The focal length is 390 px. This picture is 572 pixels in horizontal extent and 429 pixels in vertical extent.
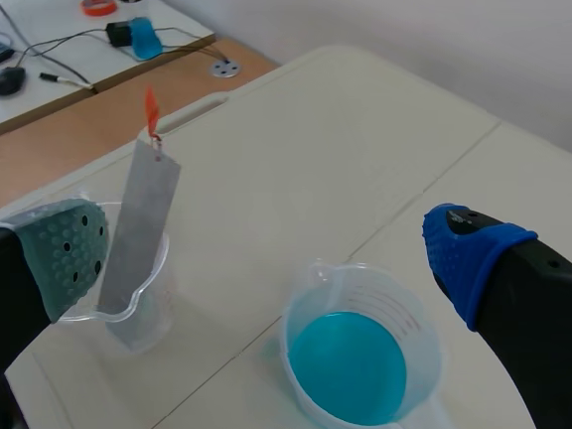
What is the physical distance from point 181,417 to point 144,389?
34mm

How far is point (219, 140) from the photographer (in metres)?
0.441

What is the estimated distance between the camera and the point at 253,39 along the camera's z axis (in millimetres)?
939

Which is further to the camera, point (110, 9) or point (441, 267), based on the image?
point (110, 9)

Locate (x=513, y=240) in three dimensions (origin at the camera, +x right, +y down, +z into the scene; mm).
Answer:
(50, 6, 82)

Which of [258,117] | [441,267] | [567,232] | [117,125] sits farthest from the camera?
[117,125]

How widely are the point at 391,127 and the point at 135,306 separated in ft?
1.131

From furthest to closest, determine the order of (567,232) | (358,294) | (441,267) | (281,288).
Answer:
(567,232) > (281,288) > (358,294) > (441,267)

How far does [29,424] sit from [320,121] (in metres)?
0.382

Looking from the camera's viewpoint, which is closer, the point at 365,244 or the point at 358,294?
the point at 358,294

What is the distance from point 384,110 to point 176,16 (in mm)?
826

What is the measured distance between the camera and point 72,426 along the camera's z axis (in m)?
0.270

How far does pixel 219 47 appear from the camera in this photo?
97.6cm

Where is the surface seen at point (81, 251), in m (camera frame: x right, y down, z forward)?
(-0.052, 0.009, 0.101)

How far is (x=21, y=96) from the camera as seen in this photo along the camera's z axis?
0.840m

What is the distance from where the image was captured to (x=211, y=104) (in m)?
0.492

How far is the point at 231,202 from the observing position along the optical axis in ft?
1.270

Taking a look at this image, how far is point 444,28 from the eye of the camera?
583 mm

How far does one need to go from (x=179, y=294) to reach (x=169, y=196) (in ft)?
0.368

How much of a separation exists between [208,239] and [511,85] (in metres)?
0.502

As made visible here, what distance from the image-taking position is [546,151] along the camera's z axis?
422 mm

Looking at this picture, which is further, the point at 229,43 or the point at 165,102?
the point at 229,43

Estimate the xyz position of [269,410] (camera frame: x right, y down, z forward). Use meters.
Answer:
(-0.011, 0.136, 0.272)
